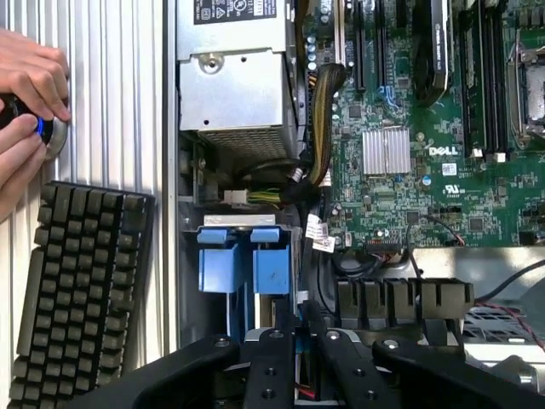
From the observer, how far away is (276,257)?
0.203 meters

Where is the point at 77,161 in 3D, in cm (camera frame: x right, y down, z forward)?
(-23.3, -5.6, 39.7)

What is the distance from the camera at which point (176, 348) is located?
19.3 centimetres

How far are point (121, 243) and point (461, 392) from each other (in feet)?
1.104

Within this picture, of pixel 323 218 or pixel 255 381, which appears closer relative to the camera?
pixel 255 381

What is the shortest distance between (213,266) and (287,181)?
0.536ft

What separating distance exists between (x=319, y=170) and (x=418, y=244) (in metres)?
0.136

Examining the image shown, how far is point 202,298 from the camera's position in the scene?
23.4 cm

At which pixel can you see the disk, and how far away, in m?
(272, 271), 0.203 m

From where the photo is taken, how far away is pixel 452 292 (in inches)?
9.75

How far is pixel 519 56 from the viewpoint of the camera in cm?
31.6

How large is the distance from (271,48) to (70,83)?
325mm

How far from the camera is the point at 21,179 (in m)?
0.346

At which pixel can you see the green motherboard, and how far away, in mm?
(409, 128), 326 mm

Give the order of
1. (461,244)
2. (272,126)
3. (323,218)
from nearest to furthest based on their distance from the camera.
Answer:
(272,126) → (323,218) → (461,244)

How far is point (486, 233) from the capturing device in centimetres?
31.7

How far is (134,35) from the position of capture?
1.294 feet

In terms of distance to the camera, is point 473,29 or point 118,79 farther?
point 118,79

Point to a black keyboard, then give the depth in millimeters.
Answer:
(81, 281), 353 millimeters

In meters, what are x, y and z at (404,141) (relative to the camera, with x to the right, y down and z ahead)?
(0.126, -0.064, 0.318)
